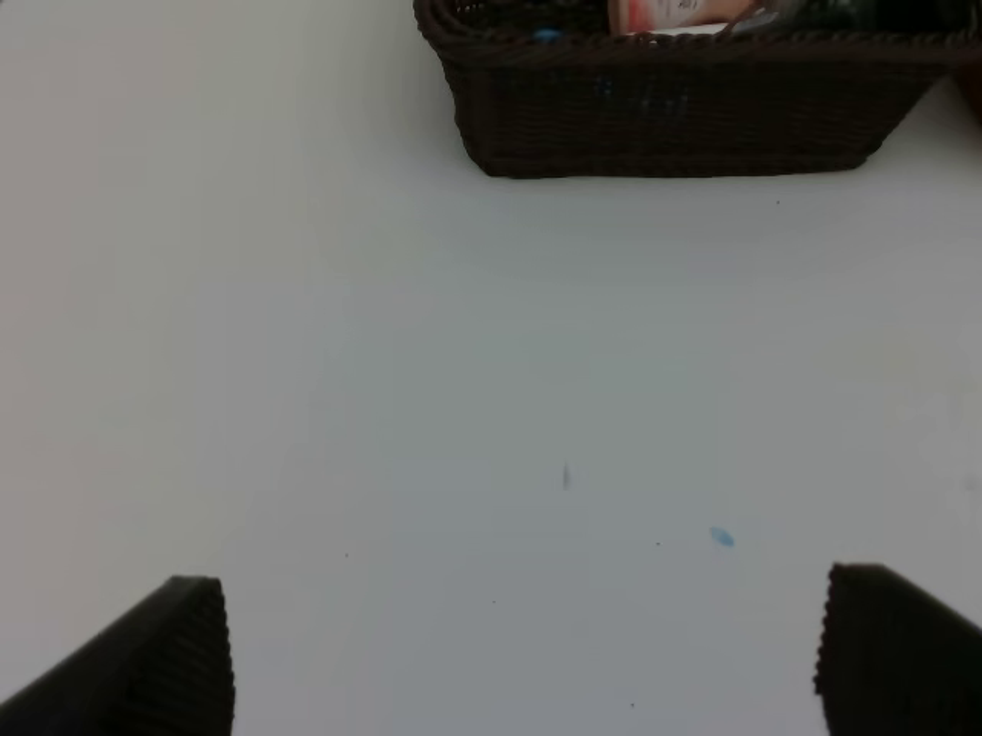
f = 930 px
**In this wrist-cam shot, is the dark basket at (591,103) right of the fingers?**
yep

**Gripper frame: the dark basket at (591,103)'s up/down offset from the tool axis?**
up 1.4 centimetres

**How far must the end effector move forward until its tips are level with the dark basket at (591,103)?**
40.0 centimetres

